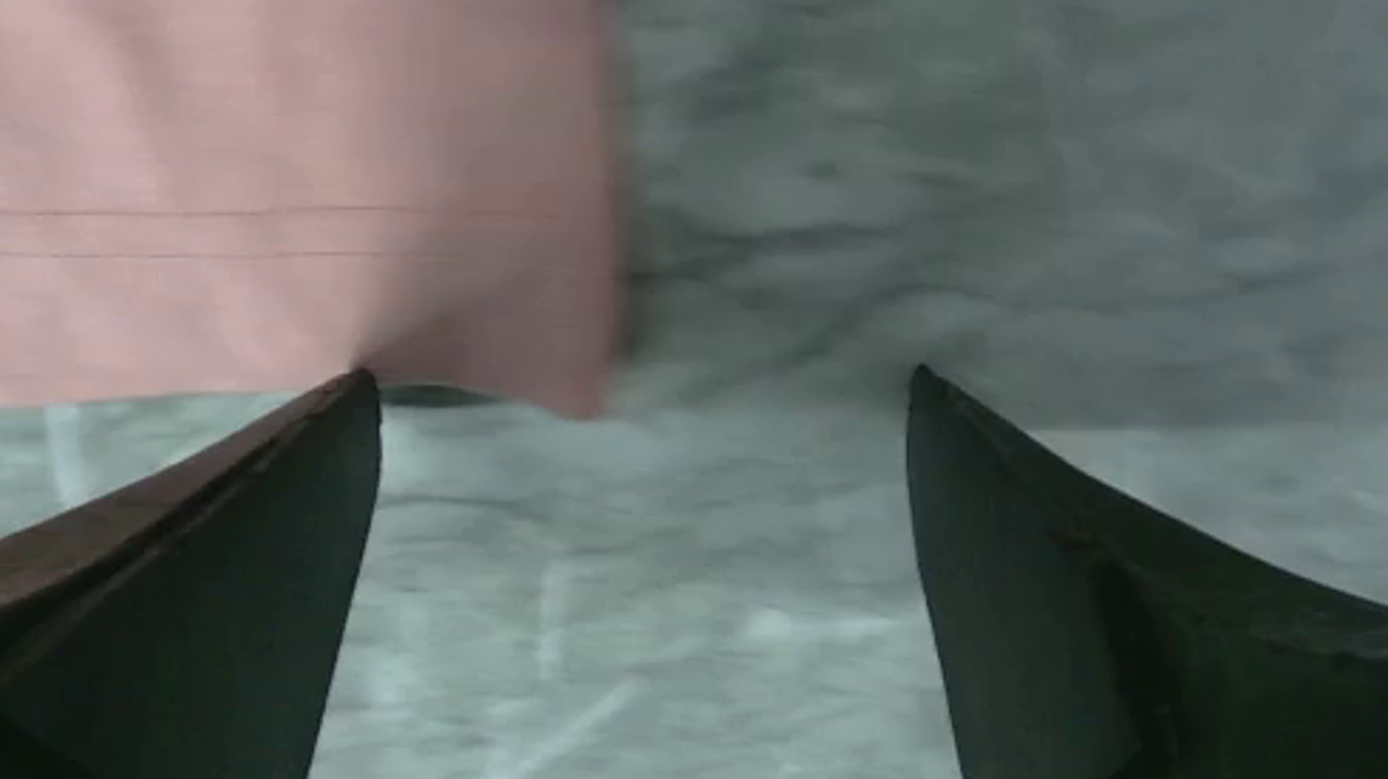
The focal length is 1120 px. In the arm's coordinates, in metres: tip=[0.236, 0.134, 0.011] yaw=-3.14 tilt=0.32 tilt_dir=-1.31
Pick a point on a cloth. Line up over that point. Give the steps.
Cloth: at (179, 4)
Where the gripper would land: (639, 394)
Error right in the picture ≈ -0.051 m
Error up in the picture ≈ 0.054 m
Picture right, in the arm's axes = (cos(yaw), sin(yaw)) = (cos(-3.14), sin(-3.14)) = (-1.000, -0.002)
Picture up, in the arm's axes = (-sin(yaw), cos(yaw)) = (0.002, -1.000)
Move = error right · picture right + error up · picture up = -0.051 · (-1.000, -0.002) + 0.054 · (0.002, -1.000) = (0.051, -0.054) m
Target = tip + move = (0.236, 0.134) + (0.051, -0.054) = (0.287, 0.080) m
Length of the move = √(0.051² + (-0.054)²) = 0.074 m
Lined up to begin with (within 0.02 m)? 0.074 ≥ 0.02, so no
